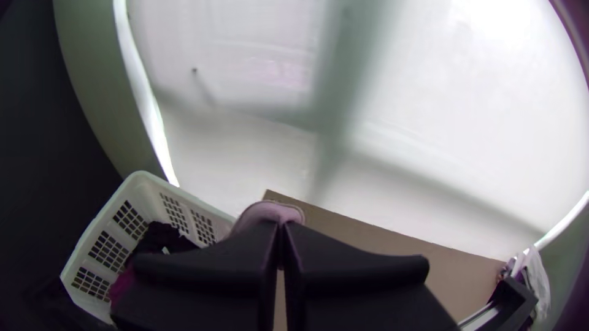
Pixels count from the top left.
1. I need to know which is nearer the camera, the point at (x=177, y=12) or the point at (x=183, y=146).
Of the point at (x=177, y=12) and the point at (x=183, y=146), the shallower in depth is the point at (x=177, y=12).
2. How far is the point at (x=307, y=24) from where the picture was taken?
The distance between the camera and the point at (x=307, y=24) comes out to 11.1 inches.
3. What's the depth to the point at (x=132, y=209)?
The camera sees the point at (x=132, y=209) at a depth of 21.6 inches.
